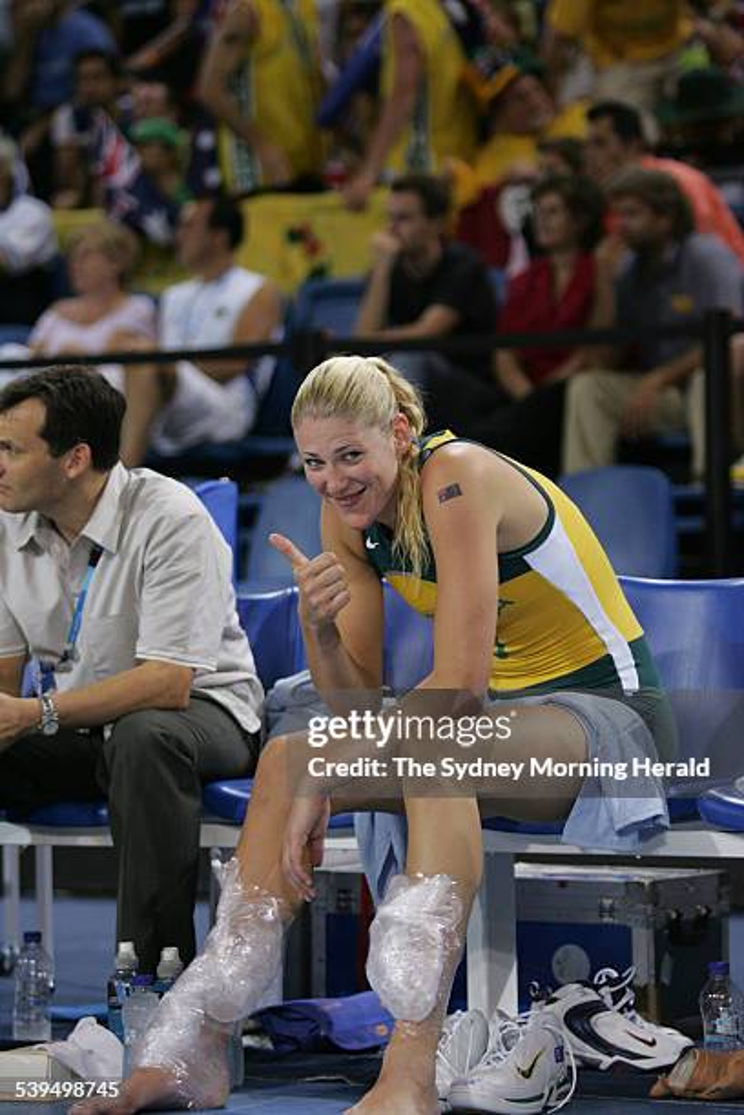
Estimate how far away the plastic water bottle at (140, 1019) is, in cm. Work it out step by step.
Edge pixels: (154, 982), (124, 1072)
True size across the line of sight ≈ 15.7 cm
Size in the image = √((154 - 124)² + (1072 - 982)²) = 95 px
Focal length ≈ 4420 px
Distance = focal length · true size / size in the image = 4420 · 15.7 / 95 = 730.5 cm
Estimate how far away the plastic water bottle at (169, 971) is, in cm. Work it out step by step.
Edge pixels: (174, 947), (161, 996)
True size across the line of sight ≈ 8.8 cm
Size in the image = √((174 - 161)² + (996 - 947)²) = 51 px
Distance = focal length · true size / size in the image = 4420 · 8.8 / 51 = 762.7 cm
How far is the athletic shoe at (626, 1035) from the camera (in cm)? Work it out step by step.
Edge pixels: (545, 1003), (668, 1067)
True size across the line of sight ≈ 23.8 cm
Size in the image = √((668 - 545)² + (1067 - 1003)²) = 139 px
Distance = focal length · true size / size in the image = 4420 · 23.8 / 139 = 756.8 cm
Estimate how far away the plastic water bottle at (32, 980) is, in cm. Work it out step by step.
Edge pixels: (34, 931), (31, 1042)
True size across the line of sight ≈ 22.0 cm
Size in the image = √((34 - 31)² + (1042 - 931)²) = 111 px
Distance = focal length · true size / size in the image = 4420 · 22.0 / 111 = 876.0 cm
